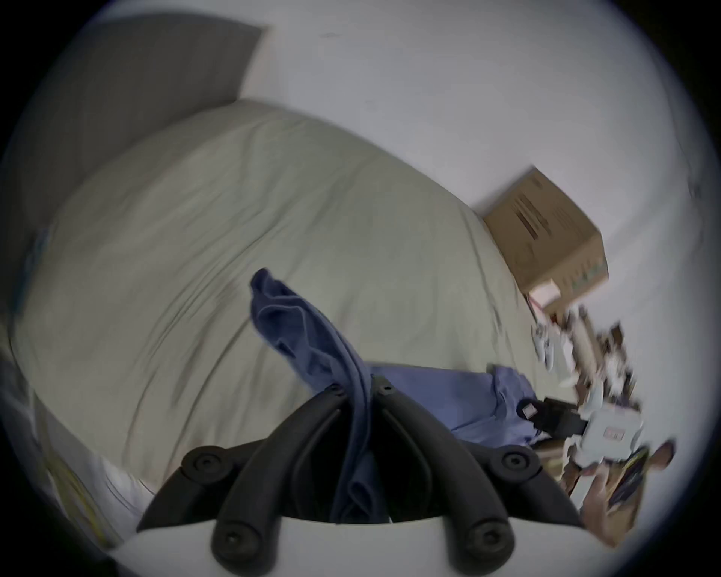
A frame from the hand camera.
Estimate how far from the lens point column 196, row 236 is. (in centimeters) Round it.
24 cm
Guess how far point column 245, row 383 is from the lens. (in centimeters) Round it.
19 cm
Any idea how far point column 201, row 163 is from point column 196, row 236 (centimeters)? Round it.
22 cm
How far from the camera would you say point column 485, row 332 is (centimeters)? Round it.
45 cm
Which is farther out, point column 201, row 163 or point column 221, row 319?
Point column 201, row 163
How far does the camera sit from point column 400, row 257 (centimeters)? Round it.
44 cm
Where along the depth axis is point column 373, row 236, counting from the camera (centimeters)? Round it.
43 cm
